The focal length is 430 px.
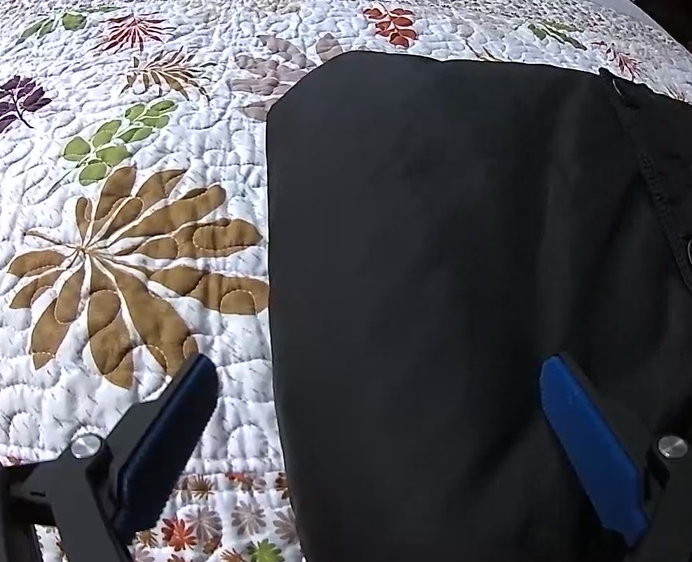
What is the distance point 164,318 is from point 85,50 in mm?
331

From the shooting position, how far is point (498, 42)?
42.1 cm

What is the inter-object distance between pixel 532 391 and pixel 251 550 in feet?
0.412

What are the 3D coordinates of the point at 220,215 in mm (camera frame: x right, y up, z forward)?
(-72, 36, 238)

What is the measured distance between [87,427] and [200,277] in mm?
96

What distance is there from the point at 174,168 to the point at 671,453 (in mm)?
279

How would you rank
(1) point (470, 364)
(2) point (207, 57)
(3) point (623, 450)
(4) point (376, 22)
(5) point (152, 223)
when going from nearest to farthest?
(3) point (623, 450) → (1) point (470, 364) → (5) point (152, 223) → (2) point (207, 57) → (4) point (376, 22)

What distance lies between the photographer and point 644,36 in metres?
0.540

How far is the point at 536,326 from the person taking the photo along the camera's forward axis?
0.147 metres

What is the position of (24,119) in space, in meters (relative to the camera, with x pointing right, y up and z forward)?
(-0.268, 0.123, 0.263)

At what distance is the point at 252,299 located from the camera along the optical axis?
0.693 feet

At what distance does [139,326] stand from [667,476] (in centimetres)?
20.7

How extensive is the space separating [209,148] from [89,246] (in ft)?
0.346

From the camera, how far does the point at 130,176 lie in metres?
0.245

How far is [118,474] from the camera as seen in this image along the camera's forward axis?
7.0 centimetres

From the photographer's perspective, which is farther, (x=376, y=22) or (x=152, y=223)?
(x=376, y=22)

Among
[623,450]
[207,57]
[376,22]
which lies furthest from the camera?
[376,22]

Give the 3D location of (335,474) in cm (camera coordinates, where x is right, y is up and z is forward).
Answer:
(-0.4, -6.6, 13.7)

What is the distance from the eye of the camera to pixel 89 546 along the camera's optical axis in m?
0.049

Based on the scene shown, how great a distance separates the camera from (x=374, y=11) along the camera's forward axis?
17.19 inches

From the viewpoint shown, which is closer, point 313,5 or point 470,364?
point 470,364

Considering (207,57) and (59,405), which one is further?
(207,57)

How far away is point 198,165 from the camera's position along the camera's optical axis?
25.8 cm
